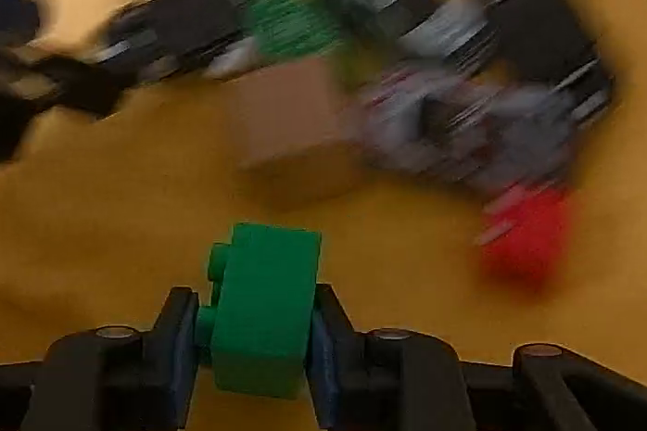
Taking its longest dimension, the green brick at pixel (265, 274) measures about 3.3 centimetres.
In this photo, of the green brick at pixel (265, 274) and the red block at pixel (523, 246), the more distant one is the red block.
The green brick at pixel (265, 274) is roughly 1.8 centimetres across.
